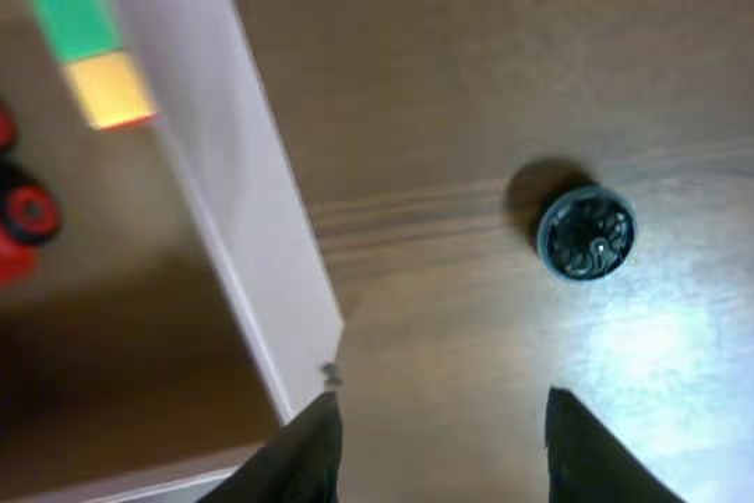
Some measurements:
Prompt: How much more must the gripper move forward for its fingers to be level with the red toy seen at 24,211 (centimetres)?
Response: 13.1 cm

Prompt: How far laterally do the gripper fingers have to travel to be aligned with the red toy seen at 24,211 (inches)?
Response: left by 7.8 in

